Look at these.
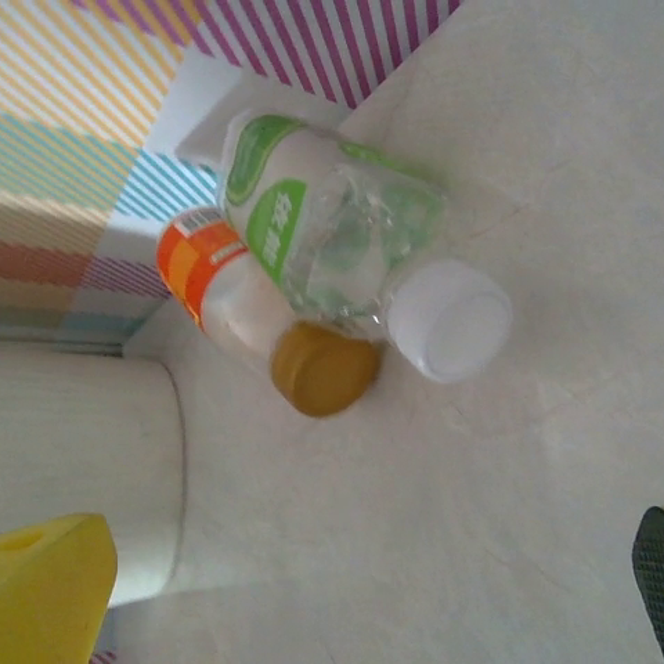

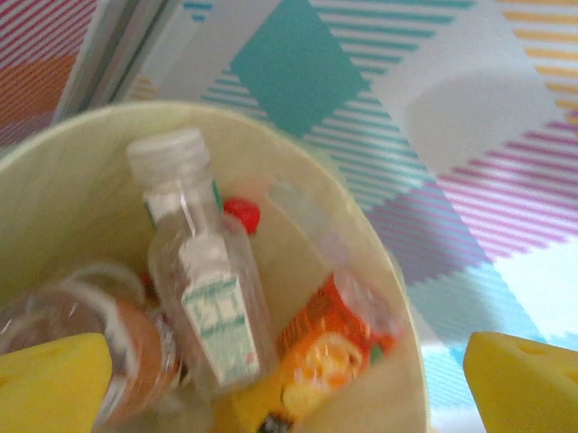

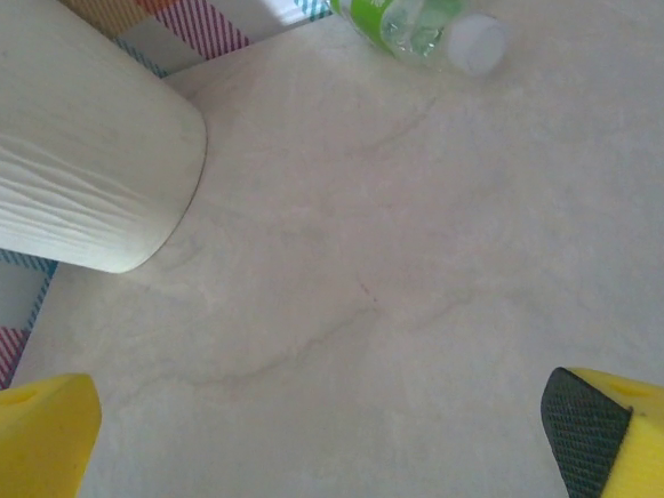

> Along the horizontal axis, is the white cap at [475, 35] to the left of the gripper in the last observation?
No
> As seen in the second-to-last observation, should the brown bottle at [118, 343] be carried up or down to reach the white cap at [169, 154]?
up
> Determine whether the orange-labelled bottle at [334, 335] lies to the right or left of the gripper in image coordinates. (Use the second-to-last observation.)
right
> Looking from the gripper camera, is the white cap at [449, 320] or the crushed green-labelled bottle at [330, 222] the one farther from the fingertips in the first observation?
crushed green-labelled bottle
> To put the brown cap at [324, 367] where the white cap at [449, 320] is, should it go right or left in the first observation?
right
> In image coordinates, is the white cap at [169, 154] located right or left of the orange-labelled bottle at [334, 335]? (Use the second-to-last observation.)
left
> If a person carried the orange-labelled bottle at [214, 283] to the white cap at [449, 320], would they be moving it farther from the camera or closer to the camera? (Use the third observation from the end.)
closer
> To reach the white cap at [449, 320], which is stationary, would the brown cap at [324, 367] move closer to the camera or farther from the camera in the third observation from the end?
closer
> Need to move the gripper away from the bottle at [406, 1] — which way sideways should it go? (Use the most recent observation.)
left
